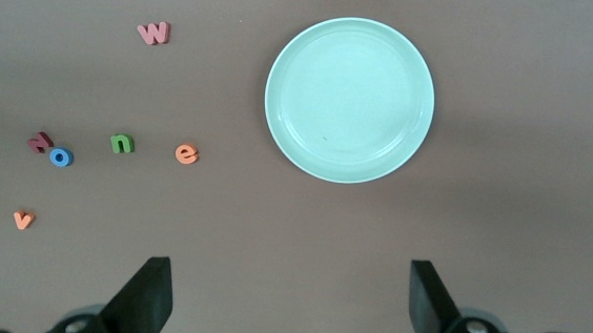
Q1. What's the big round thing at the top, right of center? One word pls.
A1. Plate

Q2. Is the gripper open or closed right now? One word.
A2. Open

Q3. Would the green plate @ (349, 100) make it through a 10 centimetres-wide passage? Yes or no?
A3. no

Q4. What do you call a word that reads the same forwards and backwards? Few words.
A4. A palindrome

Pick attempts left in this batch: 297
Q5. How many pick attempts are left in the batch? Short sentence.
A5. There are 297 pick attempts left.

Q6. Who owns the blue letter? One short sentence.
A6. I can't tell who owns it from the photo.

